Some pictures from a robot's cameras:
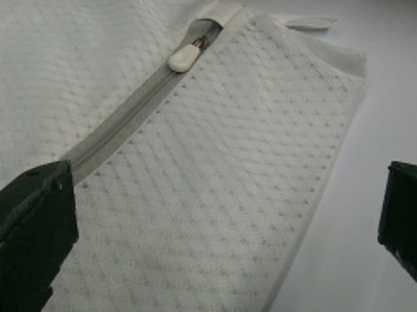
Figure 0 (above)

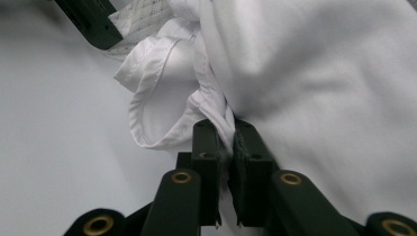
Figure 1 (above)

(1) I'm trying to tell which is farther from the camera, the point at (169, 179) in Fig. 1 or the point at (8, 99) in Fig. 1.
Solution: The point at (8, 99) in Fig. 1.
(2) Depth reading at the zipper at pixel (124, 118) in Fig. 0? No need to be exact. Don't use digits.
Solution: Seventeen centimetres.
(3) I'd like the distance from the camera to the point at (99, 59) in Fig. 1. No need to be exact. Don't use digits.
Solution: Eighteen centimetres.
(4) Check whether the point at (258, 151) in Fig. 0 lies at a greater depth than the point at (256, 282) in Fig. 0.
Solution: Yes.
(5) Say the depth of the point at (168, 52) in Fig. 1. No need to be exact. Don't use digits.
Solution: Ten centimetres.
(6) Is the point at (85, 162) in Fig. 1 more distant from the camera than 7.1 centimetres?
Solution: Yes.
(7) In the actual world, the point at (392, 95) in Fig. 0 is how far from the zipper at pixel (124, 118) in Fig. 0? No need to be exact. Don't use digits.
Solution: Fourteen centimetres.
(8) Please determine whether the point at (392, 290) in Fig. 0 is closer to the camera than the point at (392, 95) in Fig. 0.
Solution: Yes.
